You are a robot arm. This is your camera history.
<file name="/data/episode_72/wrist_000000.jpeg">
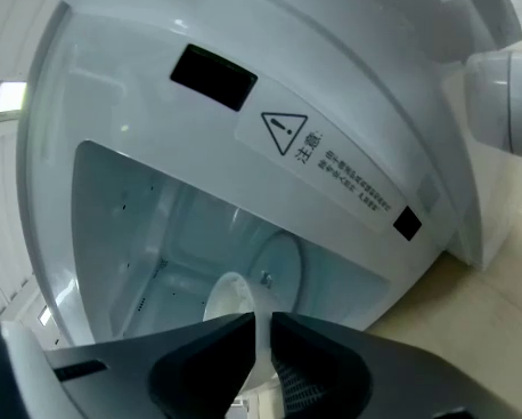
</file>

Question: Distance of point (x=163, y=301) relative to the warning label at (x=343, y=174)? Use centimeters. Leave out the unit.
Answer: 36.6

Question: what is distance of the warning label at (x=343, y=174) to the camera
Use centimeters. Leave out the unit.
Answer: 5.8

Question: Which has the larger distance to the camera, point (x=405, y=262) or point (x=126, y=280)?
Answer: point (x=126, y=280)

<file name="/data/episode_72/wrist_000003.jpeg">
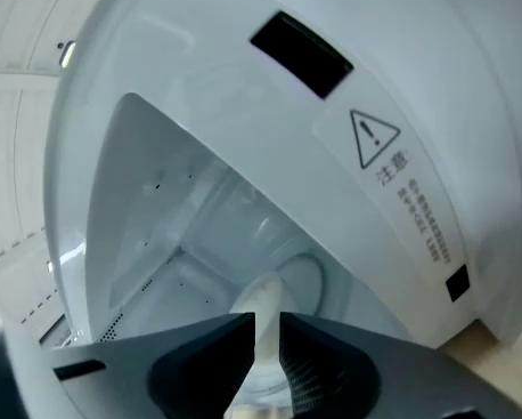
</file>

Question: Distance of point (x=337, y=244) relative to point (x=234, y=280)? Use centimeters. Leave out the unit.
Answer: 37.2

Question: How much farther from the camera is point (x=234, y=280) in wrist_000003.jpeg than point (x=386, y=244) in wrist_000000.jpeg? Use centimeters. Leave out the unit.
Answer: 30.3

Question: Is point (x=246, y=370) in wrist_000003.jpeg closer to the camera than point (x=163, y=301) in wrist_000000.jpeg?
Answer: yep

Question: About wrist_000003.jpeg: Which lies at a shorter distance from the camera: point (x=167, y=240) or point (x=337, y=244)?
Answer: point (x=337, y=244)

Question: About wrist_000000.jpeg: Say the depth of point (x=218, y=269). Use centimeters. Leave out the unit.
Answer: 38.7

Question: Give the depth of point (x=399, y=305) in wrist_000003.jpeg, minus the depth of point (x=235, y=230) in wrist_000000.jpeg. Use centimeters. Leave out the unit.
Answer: -29.6

